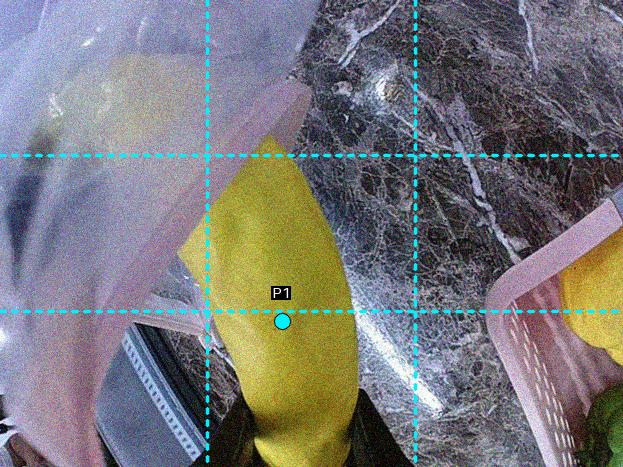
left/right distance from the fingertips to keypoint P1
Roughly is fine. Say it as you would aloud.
Four millimetres to the left
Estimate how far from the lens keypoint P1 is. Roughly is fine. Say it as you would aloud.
Sixty-three millimetres
